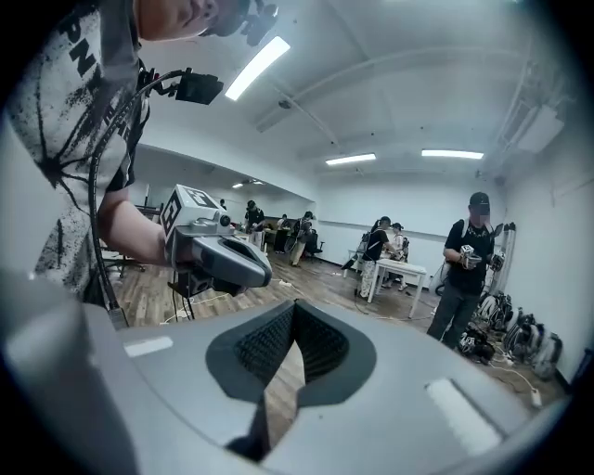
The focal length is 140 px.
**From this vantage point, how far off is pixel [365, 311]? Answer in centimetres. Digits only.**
189

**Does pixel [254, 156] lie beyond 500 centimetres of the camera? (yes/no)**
no

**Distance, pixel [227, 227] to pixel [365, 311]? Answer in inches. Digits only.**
95

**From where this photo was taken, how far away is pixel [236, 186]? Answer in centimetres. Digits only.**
541

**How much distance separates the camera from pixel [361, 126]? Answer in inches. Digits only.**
99

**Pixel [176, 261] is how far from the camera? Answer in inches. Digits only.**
6

